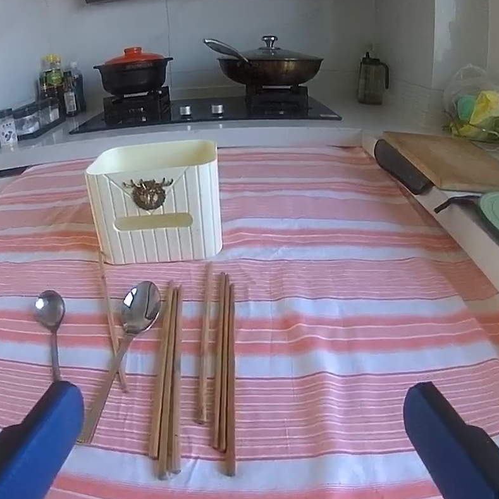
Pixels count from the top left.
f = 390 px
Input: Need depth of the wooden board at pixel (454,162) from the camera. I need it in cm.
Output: 60.6 centimeters
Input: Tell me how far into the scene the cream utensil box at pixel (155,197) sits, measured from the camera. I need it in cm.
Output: 44.0 centimeters
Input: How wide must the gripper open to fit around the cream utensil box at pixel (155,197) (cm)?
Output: 15.6 centimeters
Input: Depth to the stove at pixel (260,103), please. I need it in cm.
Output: 107.5 centimeters
